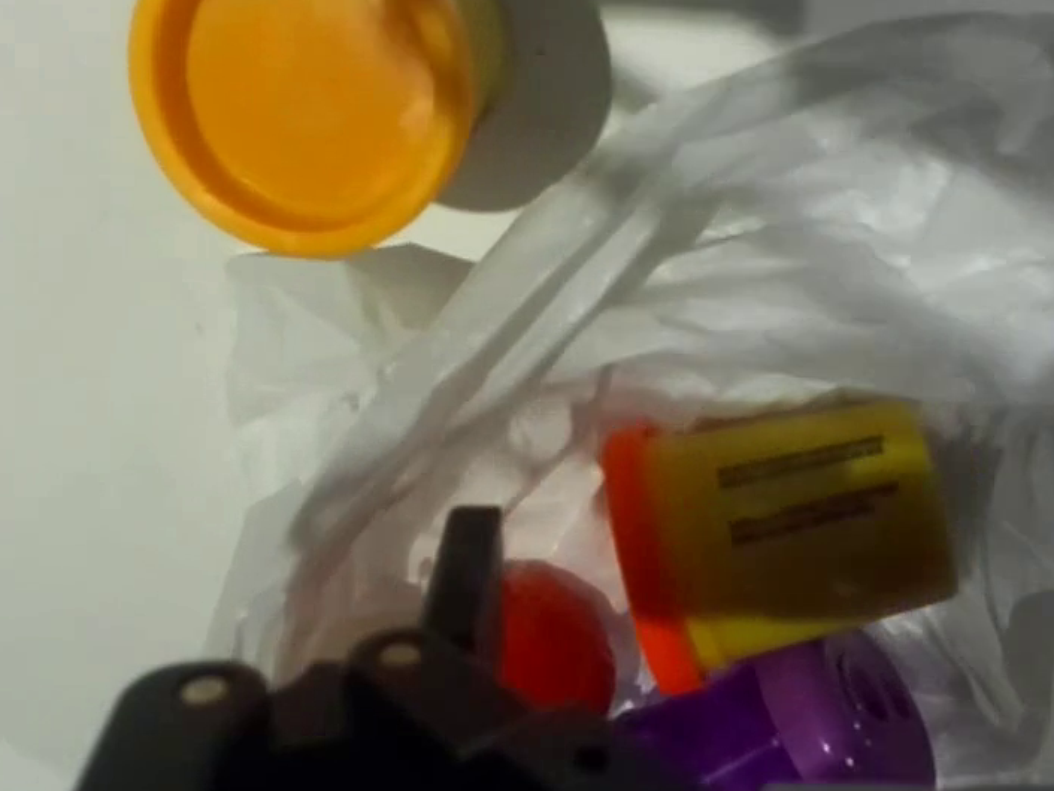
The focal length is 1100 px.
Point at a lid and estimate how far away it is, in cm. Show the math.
Location: (299, 41)
Edges: (135, 9), (465, 141)
Span in the image = sqrt((465 - 135)**2 + (141 - 9)**2) = 355 px
Actual span ~ 5.0 cm
Depth = focal length * actual span / span in the image = 1100 * 5.0 / 355 = 15.5 cm
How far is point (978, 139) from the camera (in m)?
0.161
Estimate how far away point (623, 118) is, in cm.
20.5
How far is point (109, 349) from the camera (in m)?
0.245
